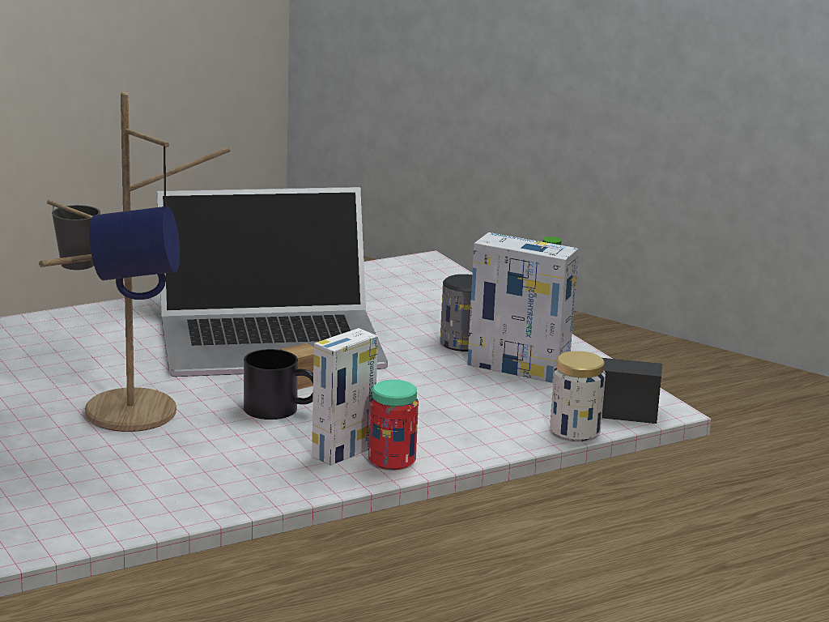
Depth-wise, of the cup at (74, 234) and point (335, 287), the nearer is the cup at (74, 234).
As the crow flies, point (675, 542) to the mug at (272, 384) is one hundred ninety-one centimetres.
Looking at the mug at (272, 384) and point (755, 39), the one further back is point (755, 39).
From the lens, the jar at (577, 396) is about two hundred fifty-seven centimetres away.
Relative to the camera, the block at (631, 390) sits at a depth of two hundred sixty-six centimetres.
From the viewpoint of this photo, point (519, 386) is two hundred seventy-eight centimetres away.
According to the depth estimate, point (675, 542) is four hundred twenty-seven centimetres from the camera.
